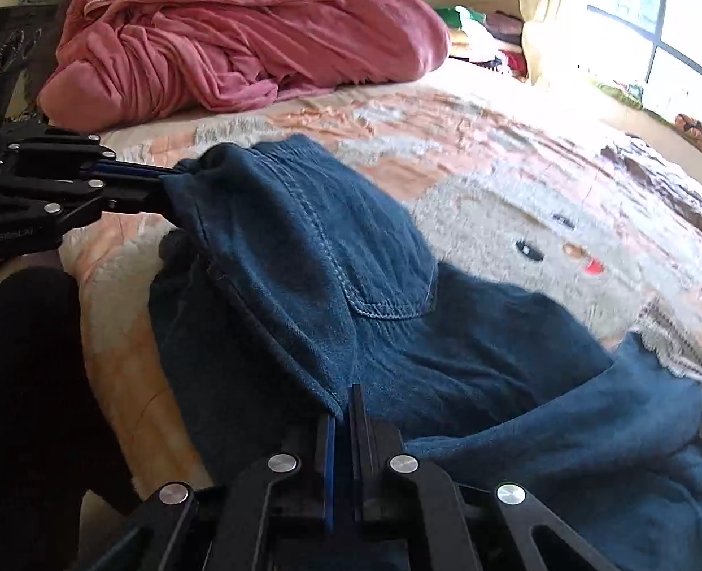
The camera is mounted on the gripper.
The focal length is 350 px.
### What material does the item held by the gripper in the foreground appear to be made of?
Denim or a similar woven fabric.

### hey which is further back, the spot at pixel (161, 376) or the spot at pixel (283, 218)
the spot at pixel (161, 376)

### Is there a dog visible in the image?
No, there is not.

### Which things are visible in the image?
The image shows a blue garment, a bed with a patterned cover, a bundle of pink fabric, black gripper jaws, a window and some piled fabrics in the background.

